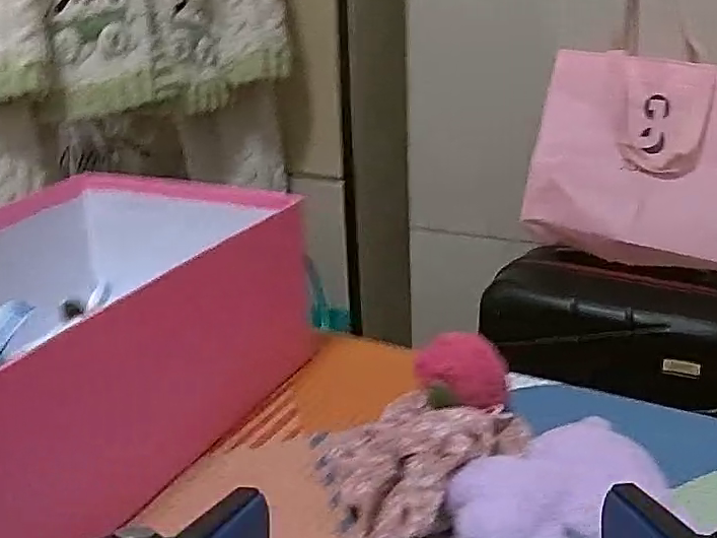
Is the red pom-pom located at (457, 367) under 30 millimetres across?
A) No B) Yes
A) No

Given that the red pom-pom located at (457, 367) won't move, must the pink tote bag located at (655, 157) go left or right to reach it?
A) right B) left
B) left

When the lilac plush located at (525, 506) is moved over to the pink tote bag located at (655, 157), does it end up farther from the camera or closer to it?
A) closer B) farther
B) farther

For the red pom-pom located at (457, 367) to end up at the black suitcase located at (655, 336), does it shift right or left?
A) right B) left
A) right

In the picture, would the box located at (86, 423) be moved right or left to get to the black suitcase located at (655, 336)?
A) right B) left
A) right

